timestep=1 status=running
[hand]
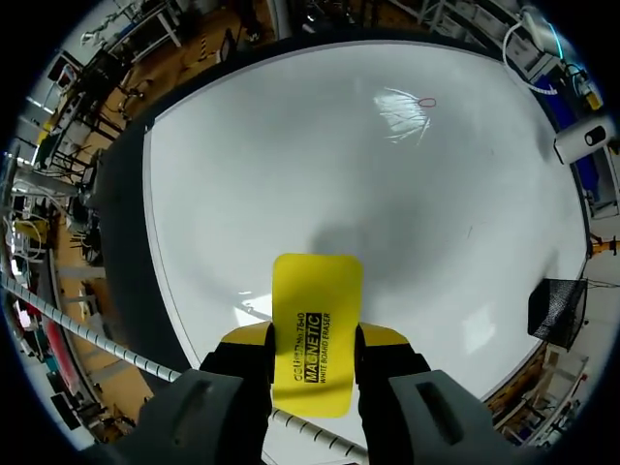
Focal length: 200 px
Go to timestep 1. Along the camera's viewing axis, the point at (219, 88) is 8 inches out.
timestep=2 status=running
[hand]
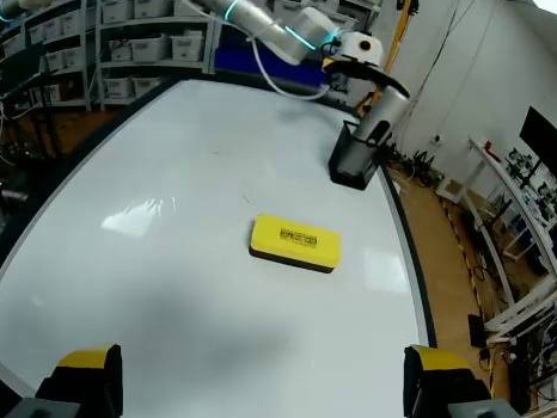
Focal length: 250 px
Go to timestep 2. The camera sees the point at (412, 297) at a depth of 12 inches.
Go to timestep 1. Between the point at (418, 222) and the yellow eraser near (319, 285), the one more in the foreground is the yellow eraser near (319, 285).
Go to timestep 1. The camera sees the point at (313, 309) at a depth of 4 inches.
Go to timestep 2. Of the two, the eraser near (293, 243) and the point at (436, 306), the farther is the point at (436, 306).
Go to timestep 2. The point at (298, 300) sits 11 inches from the camera.
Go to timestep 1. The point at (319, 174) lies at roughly 7 inches from the camera.
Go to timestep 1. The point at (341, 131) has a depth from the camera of 7 inches.
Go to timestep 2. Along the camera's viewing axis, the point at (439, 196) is 91 inches out.
